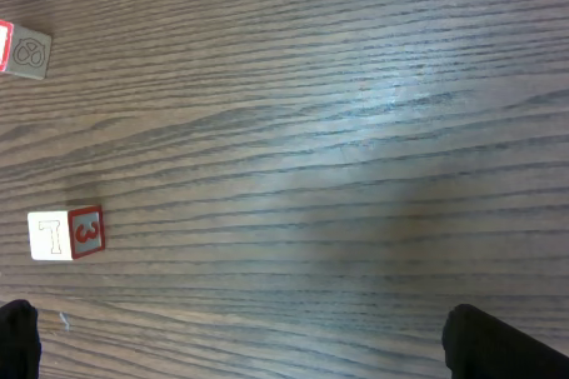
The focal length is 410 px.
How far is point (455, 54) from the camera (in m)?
0.19
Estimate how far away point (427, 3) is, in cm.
19.4
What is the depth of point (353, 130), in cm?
20.9
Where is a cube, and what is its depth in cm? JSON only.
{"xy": [68, 232], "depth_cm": 23.4}
